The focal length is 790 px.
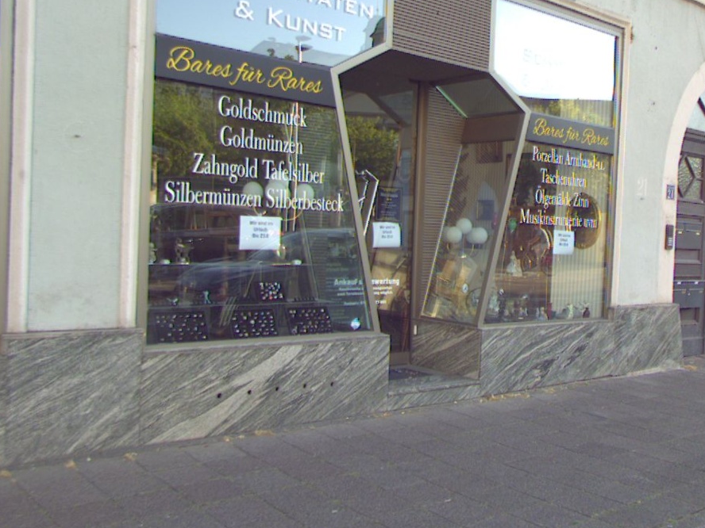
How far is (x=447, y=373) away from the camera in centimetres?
640

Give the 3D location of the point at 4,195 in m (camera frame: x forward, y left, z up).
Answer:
(4.32, 1.80, 0.35)

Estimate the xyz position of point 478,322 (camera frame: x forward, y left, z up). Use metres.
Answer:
(6.44, -1.05, -0.46)

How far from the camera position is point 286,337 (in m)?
5.28

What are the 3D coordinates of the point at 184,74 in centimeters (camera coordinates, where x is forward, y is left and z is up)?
(478, 98, 108)

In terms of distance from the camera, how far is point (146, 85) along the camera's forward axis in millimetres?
4722

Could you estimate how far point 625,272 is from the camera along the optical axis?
24.7 feet

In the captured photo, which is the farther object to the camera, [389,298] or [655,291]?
[655,291]

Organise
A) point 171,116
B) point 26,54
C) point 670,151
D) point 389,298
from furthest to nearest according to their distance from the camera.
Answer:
1. point 171,116
2. point 670,151
3. point 389,298
4. point 26,54

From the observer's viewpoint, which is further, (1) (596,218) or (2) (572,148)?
(2) (572,148)

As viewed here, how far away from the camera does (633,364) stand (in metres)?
7.56

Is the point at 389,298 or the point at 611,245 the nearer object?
the point at 389,298

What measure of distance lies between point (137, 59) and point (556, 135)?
3.71 metres

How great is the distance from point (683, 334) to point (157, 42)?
6471 mm

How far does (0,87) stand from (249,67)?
1446mm

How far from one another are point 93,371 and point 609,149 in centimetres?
508

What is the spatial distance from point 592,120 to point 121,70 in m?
4.81

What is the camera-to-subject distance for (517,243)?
29.2ft

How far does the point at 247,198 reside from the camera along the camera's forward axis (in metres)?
5.11

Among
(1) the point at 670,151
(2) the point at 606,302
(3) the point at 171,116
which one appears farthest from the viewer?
(3) the point at 171,116

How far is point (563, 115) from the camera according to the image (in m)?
7.91

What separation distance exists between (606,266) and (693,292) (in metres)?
1.78

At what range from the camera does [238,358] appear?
5.02 m
